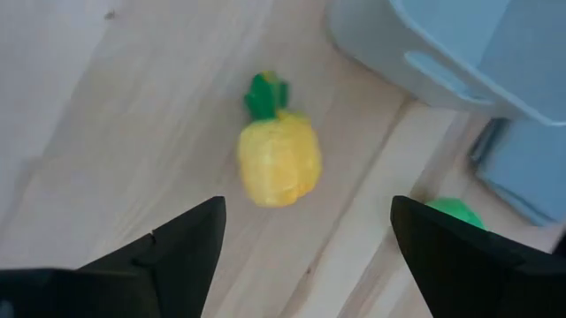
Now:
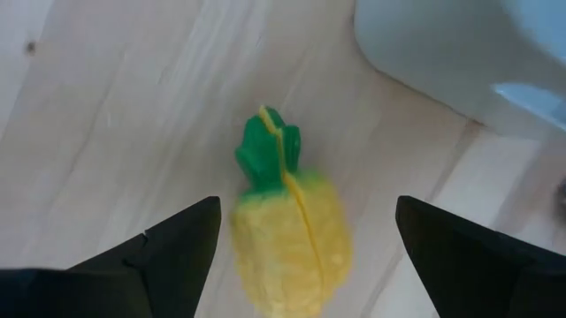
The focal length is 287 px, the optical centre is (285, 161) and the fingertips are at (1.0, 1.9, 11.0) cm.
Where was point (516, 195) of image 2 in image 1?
[439, 153]
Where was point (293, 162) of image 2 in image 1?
[284, 102]
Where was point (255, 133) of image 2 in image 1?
[257, 82]
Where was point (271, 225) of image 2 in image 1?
[269, 140]
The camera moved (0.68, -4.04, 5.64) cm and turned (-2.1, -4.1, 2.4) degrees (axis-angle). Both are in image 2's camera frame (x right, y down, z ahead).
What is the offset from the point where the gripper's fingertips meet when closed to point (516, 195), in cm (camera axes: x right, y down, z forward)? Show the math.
Match in image 1: (439, 153)
Lens distortion: small
Corrected for the turn = (439, 153) rotated by (2.1, 4.1, -2.4) degrees = (466, 135)
Shift in y = 135 - 195 = -60 px
Pixels from centre = 135 - 161 = -26 px
Depth = (focal length * move down - pixels from centre * move ahead) / shift = (287 * (-4.04) - (-26) * 5.64) / (-60) = (-1159.48 - (-146.64)) / (-60) = -1012.84 / (-60) = 16.9 cm
Right of the camera: about 13.8 cm
Down from the camera: about 2.0 cm
From the fingertips = (right, down, depth) - fingertips = (13.8, 2.0, 16.9) - (1.0, 1.9, 11.0) = (12.8, 0.1, 5.9) cm
Between the fingers? no
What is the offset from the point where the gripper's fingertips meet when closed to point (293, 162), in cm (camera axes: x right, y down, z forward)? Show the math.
Match in image 1: (284, 102)
Lens distortion: small
Corrected for the turn = (284, 102) rotated by (2.1, 4.1, -2.4) degrees = (302, 90)
Shift in y = 90 - 162 = -72 px
Pixels from centre = 90 - 161 = -71 px
Depth = (focal length * move down - pixels from centre * move ahead) / shift = (287 * (-4.04) - (-71) * 5.64) / (-72) = (-1159.48 - (-400.44)) / (-72) = -759.04 / (-72) = 10.5 cm
Right of the camera = (x - centre x) * depth / focal length = (293 - 285) * 10.5 / 287 = 0.3 cm
Down from the camera = (y - centre y) * depth / focal length = (162 - 161) * 10.5 / 287 = 0.0 cm
From the fingertips = (right, down, depth) - fingertips = (0.3, 0.0, 10.5) - (1.0, 1.9, 11.0) = (-0.7, -1.9, -0.5) cm
Between the fingers? no
